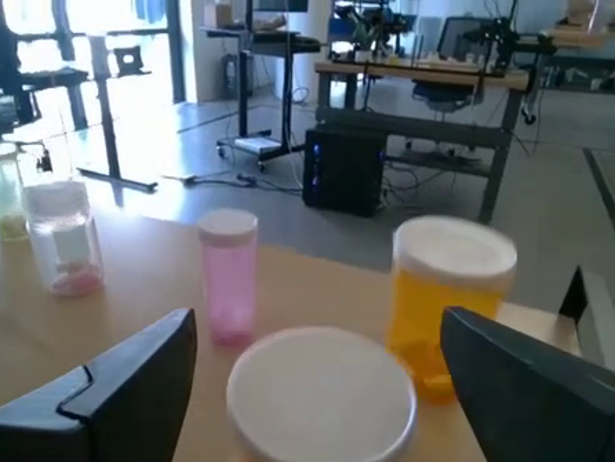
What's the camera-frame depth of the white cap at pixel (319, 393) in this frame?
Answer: 0.102 m
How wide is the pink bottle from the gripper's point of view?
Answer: 0.023 m
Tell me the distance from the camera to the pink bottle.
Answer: 0.191 m
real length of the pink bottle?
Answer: 0.066 m
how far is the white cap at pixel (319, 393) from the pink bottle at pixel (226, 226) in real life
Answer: 0.104 m
